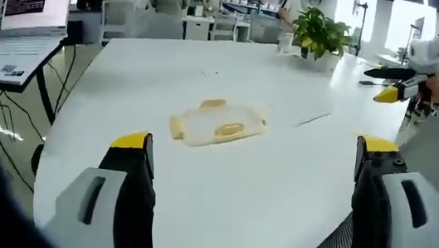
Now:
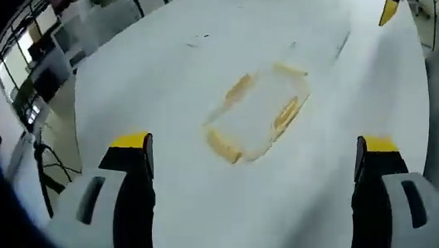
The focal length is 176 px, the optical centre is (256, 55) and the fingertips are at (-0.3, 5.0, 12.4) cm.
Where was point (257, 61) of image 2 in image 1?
[238, 100]
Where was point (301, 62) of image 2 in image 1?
[268, 115]
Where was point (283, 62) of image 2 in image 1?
[254, 107]
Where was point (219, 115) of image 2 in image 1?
[189, 113]
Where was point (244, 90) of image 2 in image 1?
[215, 108]
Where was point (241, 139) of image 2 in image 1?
[189, 130]
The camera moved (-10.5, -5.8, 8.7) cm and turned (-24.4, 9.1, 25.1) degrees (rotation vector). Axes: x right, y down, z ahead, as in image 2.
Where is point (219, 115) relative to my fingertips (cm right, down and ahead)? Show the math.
Same point in image 1: (189, 113)
Lens distortion: too large to triangulate
Depth ≈ 28.1 cm
Right of the camera ≈ -6.2 cm
Down from the camera ≈ 10.1 cm
From the fingertips = (right, down, depth) − fingertips = (-6.2, 10.1, 28.1) − (-0.3, 5.0, 12.4) = (-5.9, 5.1, 15.7) cm
Between the fingers? no
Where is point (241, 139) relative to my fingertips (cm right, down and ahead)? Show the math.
Same point in image 1: (189, 130)
Lens distortion: too large to triangulate
Depth ≈ 24.0 cm
Right of the camera ≈ -2.2 cm
Down from the camera ≈ 12.5 cm
From the fingertips = (right, down, depth) − fingertips = (-2.2, 12.5, 24.0) − (-0.3, 5.0, 12.4) = (-1.9, 7.5, 11.6) cm
Between the fingers? no
